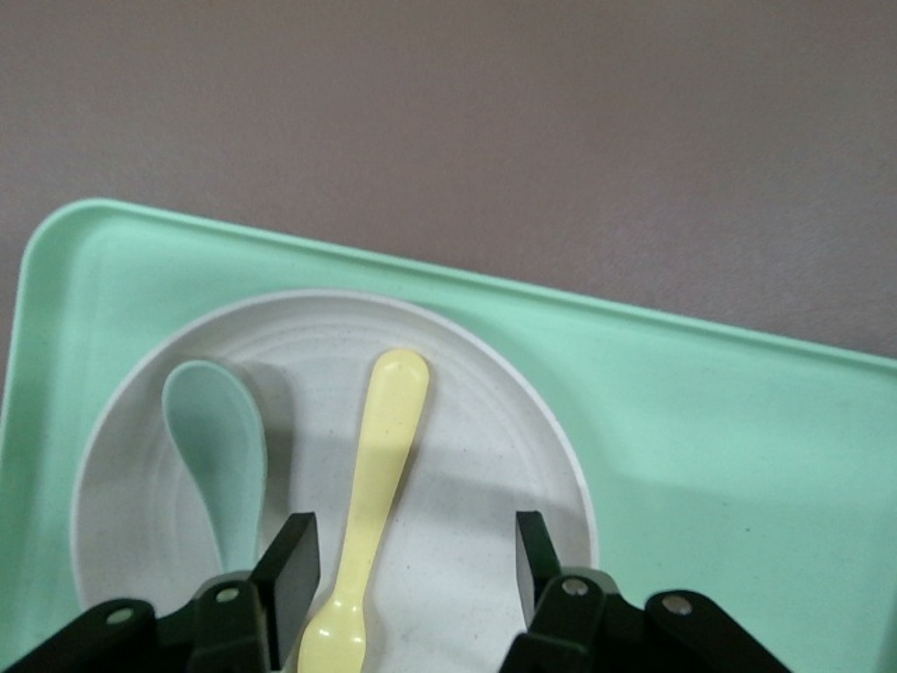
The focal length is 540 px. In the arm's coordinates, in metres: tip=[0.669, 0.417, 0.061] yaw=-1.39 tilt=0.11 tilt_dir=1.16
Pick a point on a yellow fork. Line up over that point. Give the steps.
Yellow fork: at (383, 463)
Going straight down, the gripper lands at: (436, 480)
Gap right in the image ≈ -0.020 m
Gap up in the image ≈ 0.009 m
Image right, in the arm's axes = (cos(yaw), sin(yaw)) = (cos(-1.39), sin(-1.39)) = (0.180, -0.984)
Image up, in the arm's axes = (-sin(yaw), cos(yaw)) = (0.984, 0.180)
Move = gap right × image right + gap up × image up = -0.020 × (0.180, -0.984) + 0.009 × (0.984, 0.180) = (0.005, 0.021) m
New position = tip + move = (0.669, 0.417) + (0.005, 0.021) = (0.674, 0.438) m
Distance to move = √(0.005² + 0.021²) = 0.022 m
Lined up before moving (within 0.02 m)? 0.022 ≥ 0.02, so no
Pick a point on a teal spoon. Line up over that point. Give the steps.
Teal spoon: at (216, 436)
Going straight down, the gripper lands at: (436, 480)
Gap right in the image ≈ -0.082 m
Gap up in the image ≈ 0.022 m
Image right, in the arm's axes = (cos(yaw), sin(yaw)) = (cos(-1.39), sin(-1.39)) = (0.180, -0.984)
Image up, in the arm's axes = (-sin(yaw), cos(yaw)) = (0.984, 0.180)
Move = gap right × image right + gap up × image up = -0.082 × (0.180, -0.984) + 0.022 × (0.984, 0.180) = (0.007, 0.085) m
New position = tip + move = (0.669, 0.417) + (0.007, 0.085) = (0.676, 0.502) m
Distance to move = √(0.007² + 0.085²) = 0.085 m
Lined up before moving (within 0.02 m)? 0.085 ≥ 0.02, so no
